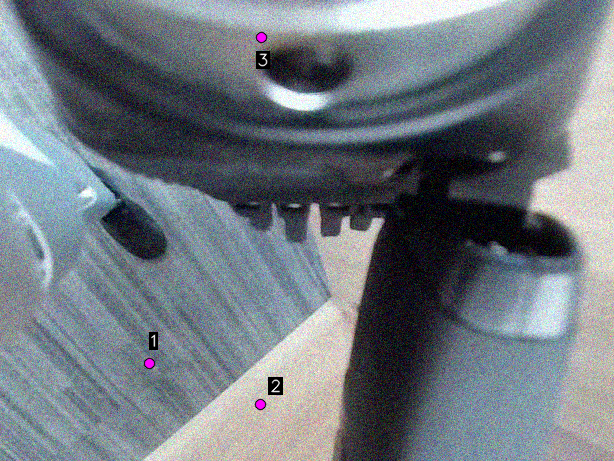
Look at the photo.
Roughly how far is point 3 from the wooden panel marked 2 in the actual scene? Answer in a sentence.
The vector from point 3 to the wooden panel marked 2 has a length of 0.729 m.
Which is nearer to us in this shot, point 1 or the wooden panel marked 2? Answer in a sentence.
Between point 1 and the wooden panel marked 2, the one closer to the camera is point 1.
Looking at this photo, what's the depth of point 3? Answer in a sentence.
Judging by eye, point 3 is 0.041 m from the camera.
